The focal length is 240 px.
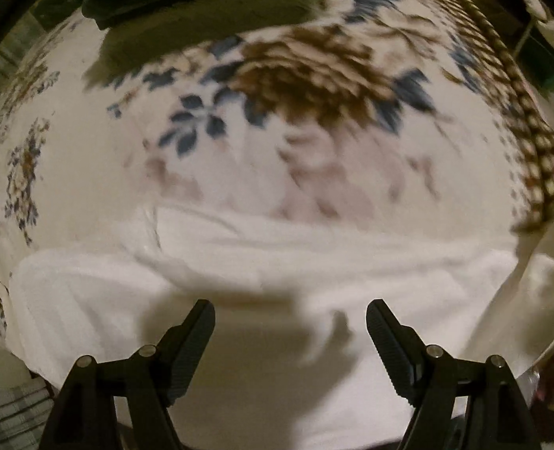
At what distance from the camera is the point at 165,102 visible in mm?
216

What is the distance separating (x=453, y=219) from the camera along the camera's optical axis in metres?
0.18

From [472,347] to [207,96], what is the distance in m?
0.35

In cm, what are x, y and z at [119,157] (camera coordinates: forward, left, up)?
(21.2, 16.7, 7.4)

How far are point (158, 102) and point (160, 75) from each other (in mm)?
47

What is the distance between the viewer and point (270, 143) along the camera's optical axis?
19.9 cm

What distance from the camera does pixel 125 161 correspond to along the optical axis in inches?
8.27

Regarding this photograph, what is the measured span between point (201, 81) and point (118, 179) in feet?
0.43

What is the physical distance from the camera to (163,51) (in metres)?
0.23

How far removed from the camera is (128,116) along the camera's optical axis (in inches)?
8.56

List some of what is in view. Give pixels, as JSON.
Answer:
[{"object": "floral bedspread", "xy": [327, 88]}, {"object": "white pants", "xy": [288, 253]}]

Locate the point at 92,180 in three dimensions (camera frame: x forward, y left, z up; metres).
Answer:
(0.211, 0.207, 0.052)

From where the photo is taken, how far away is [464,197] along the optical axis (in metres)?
0.18

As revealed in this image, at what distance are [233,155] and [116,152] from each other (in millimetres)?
138

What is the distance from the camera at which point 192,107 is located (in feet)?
0.70
